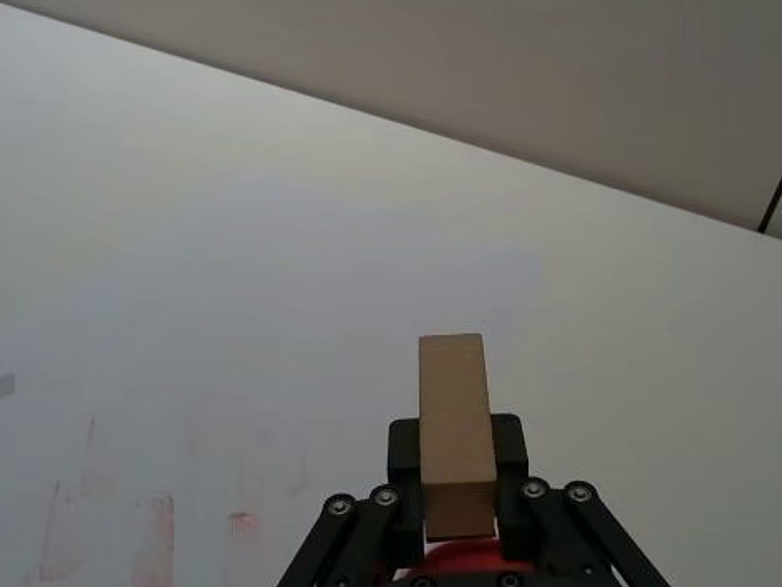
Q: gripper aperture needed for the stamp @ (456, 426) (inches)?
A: 0.7
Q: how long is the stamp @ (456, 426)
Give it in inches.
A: 2.0
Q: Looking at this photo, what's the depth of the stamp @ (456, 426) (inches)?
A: 6.3
